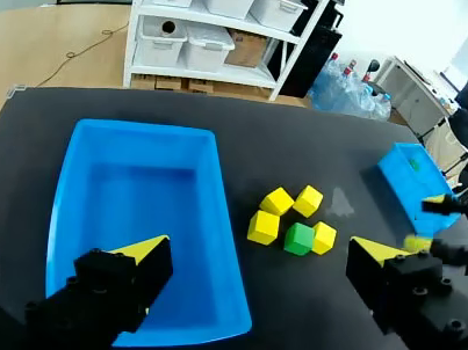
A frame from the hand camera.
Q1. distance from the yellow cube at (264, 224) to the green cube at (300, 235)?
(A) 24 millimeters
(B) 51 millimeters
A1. (B) 51 millimeters

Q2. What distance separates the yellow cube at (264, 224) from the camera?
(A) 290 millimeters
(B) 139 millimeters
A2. (A) 290 millimeters

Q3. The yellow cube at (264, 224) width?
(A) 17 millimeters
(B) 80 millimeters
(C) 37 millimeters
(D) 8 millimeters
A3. (C) 37 millimeters

